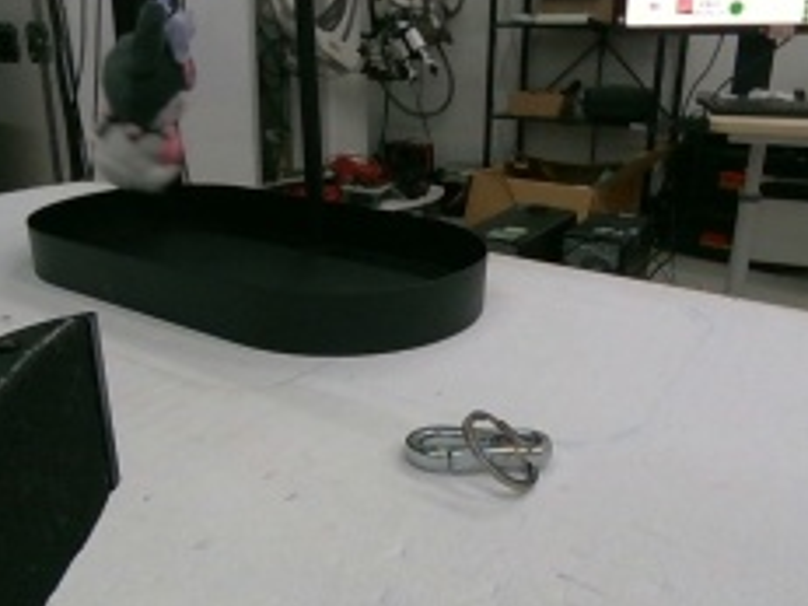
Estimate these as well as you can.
- Width of the plush toy at (148,64) please.
- ~0.053 m
- Compare the depth of the plush toy at (148,64) and the clip at (470,446). Which is farther?
- the plush toy
- How long would a straight line from the clip at (470,446) to the tray at (306,267) be?
- ~0.238 m
